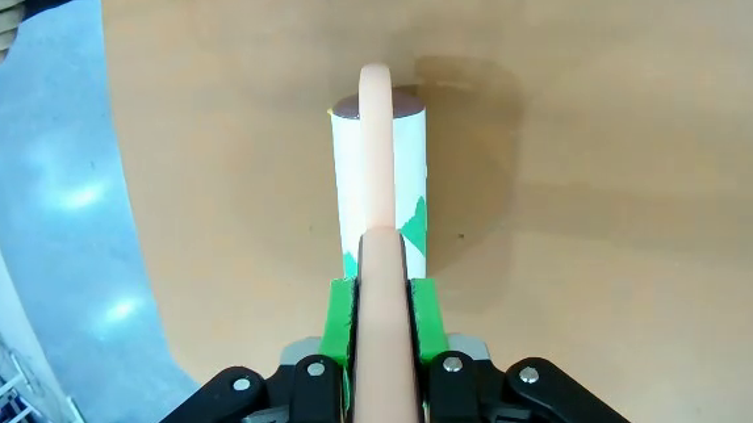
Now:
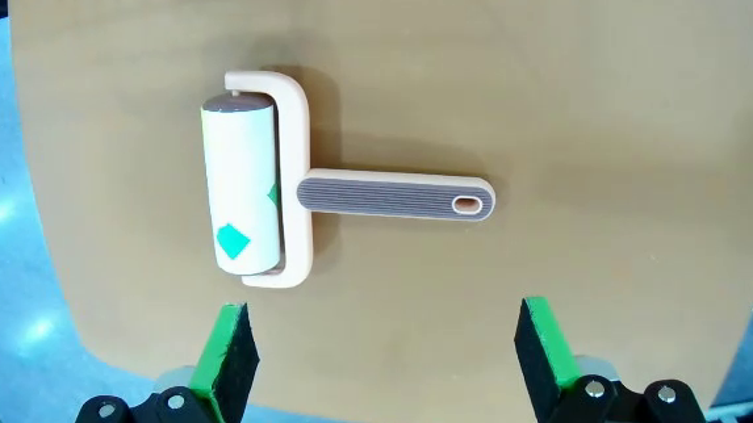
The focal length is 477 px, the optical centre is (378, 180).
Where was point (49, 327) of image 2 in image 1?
[130, 313]
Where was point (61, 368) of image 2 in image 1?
[140, 354]
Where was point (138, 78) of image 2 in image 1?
[270, 63]
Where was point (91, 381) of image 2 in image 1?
[171, 369]
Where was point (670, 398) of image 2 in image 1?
on the gripper
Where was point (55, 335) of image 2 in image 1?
[137, 321]
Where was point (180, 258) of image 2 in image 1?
[312, 282]
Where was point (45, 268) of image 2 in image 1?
[131, 255]
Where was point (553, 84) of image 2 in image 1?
out of view
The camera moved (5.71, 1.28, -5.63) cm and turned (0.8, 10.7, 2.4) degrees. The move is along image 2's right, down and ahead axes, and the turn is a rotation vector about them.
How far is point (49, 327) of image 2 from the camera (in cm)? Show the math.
Match in image 1: (130, 313)
Lens distortion: too large to triangulate
Estimated depth ≈ 155.3 cm
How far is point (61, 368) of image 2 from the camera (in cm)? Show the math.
Match in image 1: (140, 354)
Lens distortion: too large to triangulate
Estimated depth ≈ 163.3 cm
